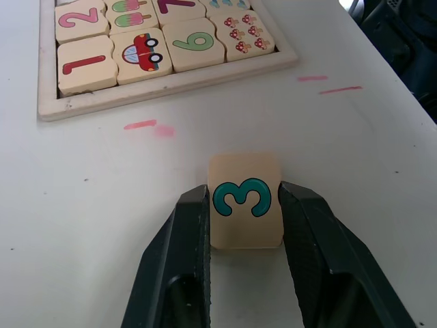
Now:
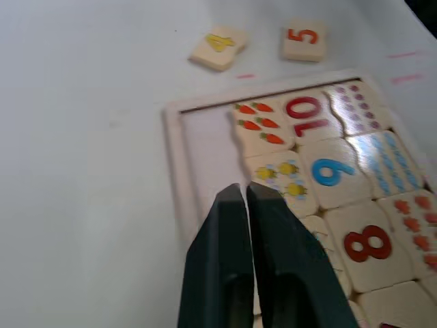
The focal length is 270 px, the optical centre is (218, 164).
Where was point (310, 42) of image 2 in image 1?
out of view
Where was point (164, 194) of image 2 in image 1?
out of view
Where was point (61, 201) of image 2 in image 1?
out of view
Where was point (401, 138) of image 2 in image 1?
out of view
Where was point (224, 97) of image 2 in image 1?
out of view
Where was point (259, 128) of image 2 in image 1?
out of view
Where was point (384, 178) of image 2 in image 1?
out of view
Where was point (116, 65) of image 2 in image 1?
out of view
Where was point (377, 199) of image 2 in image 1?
out of view
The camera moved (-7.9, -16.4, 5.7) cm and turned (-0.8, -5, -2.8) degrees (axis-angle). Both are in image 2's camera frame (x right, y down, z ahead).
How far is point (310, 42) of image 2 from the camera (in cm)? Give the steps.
Match in image 1: out of view, so can't triangulate
Depth ≈ 18.2 cm
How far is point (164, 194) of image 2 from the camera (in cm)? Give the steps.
Match in image 1: out of view, so can't triangulate
Depth ≈ 13.5 cm
